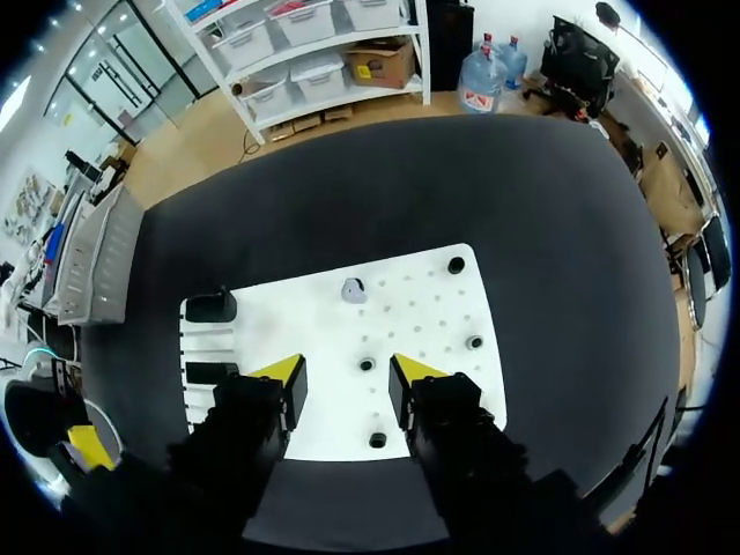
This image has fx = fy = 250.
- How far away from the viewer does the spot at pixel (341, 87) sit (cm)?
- 113.8 centimetres.
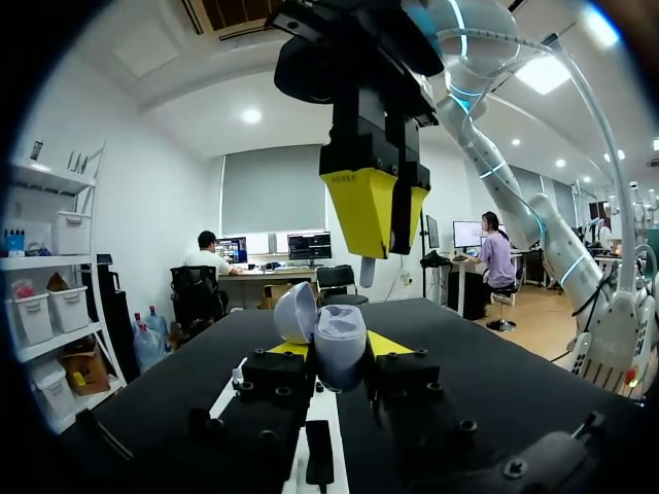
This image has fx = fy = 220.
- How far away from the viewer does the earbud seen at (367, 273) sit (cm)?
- 11.0 centimetres.
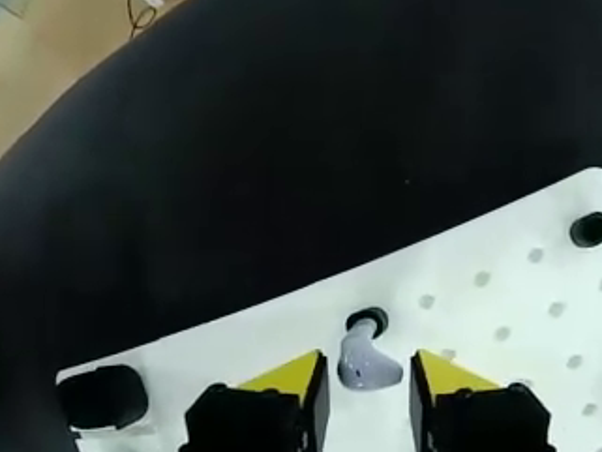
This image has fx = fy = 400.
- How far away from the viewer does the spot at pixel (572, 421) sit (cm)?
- 9.9 centimetres.
